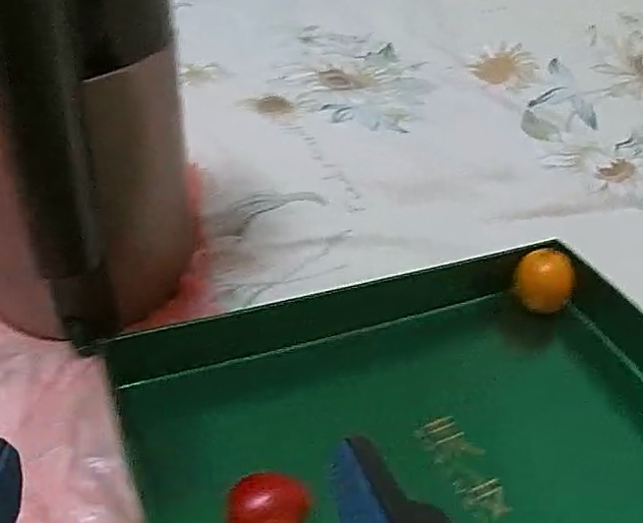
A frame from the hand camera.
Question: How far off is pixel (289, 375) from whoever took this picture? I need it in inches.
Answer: around 12 inches

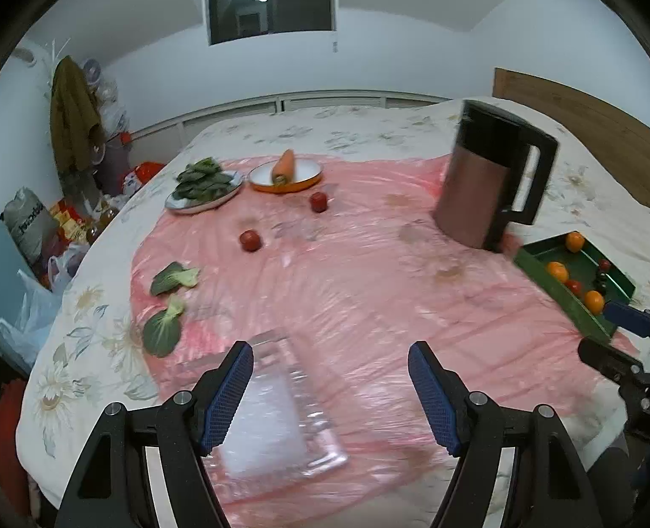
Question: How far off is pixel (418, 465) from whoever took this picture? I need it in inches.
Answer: around 6 inches

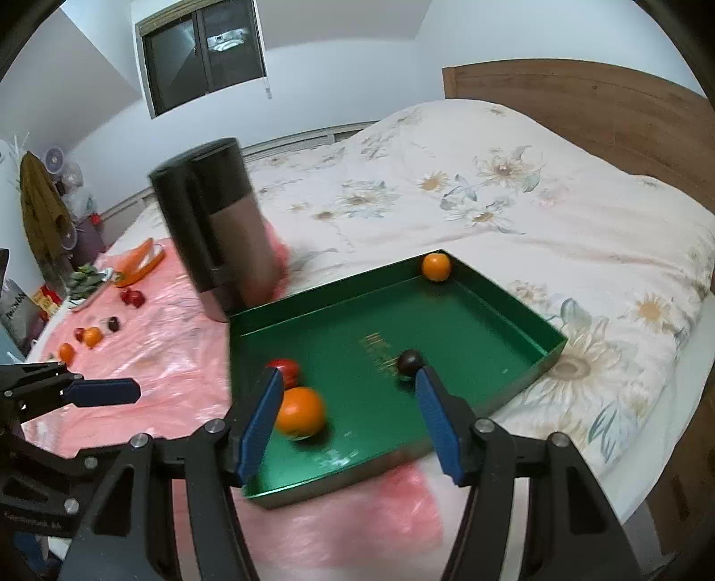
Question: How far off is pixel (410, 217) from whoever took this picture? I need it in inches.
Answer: around 20 inches

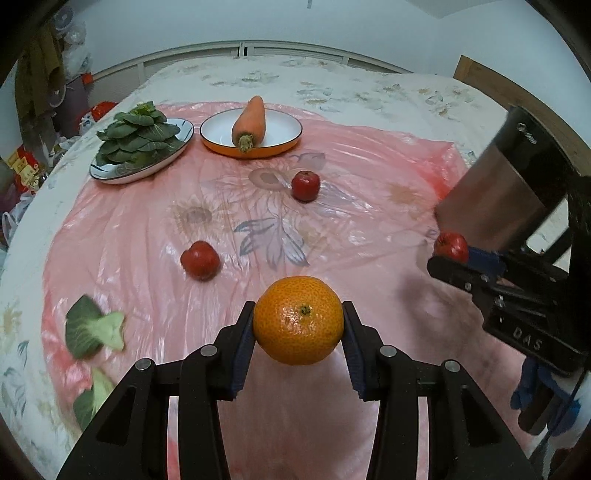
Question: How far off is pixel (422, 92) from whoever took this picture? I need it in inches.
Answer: around 29 inches

